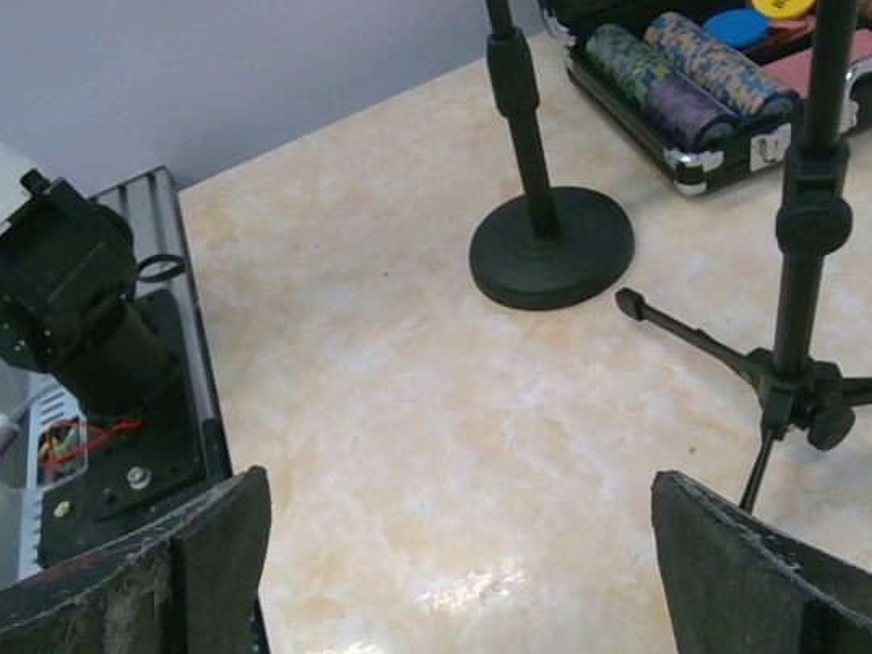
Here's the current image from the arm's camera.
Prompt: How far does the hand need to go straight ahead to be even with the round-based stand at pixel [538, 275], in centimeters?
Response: 26.0

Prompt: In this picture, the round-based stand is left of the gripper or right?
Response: right

